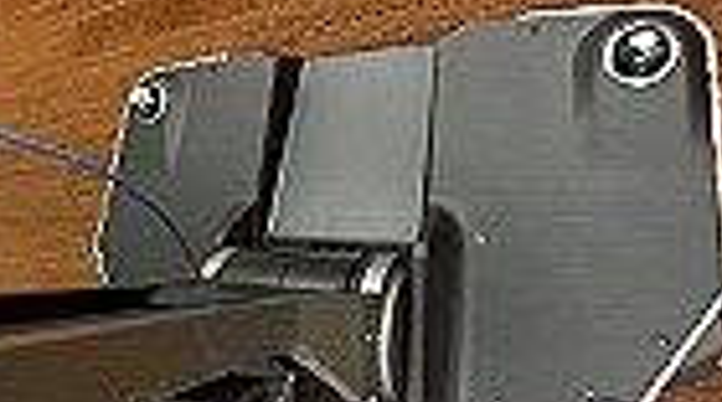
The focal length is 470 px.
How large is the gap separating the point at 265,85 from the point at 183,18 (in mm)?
548

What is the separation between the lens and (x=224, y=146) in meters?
0.549

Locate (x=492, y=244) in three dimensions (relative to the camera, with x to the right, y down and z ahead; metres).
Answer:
(0.116, 0.039, 0.410)

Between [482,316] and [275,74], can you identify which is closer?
[482,316]

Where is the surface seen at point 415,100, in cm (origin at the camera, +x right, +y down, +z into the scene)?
(5.9, -11.0, 51.0)

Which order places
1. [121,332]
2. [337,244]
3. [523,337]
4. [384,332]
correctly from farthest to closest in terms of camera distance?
[337,244], [523,337], [384,332], [121,332]

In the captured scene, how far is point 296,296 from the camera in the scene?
0.272 m

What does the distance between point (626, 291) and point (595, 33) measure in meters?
0.228

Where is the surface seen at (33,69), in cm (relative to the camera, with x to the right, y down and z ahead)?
(-82.0, -33.1, 117.3)

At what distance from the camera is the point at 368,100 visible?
534 millimetres

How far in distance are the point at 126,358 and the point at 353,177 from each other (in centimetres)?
36.0

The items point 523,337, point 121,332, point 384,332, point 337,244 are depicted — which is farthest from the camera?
point 337,244

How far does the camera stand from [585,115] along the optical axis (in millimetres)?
407

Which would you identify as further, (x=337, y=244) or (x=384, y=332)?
(x=337, y=244)

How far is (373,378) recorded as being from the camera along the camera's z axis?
0.334 metres

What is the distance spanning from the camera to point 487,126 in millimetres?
435

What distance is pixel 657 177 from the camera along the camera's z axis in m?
0.380

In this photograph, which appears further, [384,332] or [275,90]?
[275,90]

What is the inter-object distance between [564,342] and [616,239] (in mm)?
96

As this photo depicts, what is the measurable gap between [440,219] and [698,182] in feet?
0.679

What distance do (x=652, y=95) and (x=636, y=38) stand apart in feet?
0.170

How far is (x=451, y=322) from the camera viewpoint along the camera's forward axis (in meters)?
0.403

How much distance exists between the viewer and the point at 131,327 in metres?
0.172
